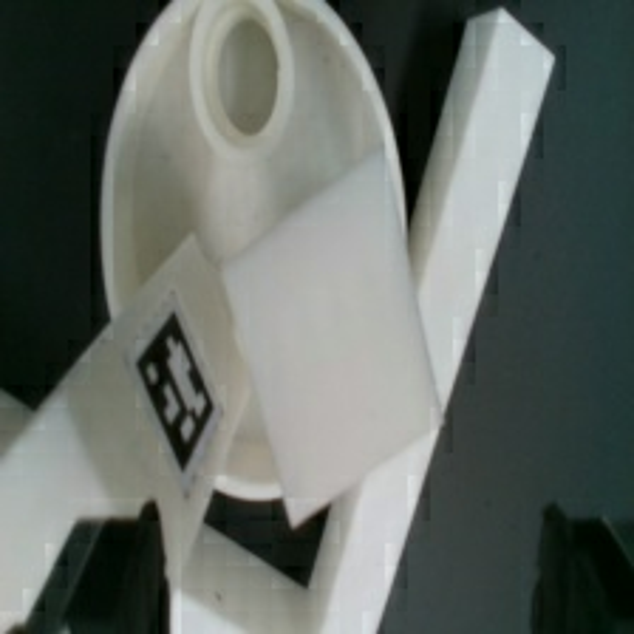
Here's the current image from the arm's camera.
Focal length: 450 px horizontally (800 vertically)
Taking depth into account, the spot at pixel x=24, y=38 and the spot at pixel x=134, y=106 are five centimetres apart.
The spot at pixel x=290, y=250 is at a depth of nine centimetres.
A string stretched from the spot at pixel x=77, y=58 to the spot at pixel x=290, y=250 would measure twelve centimetres.
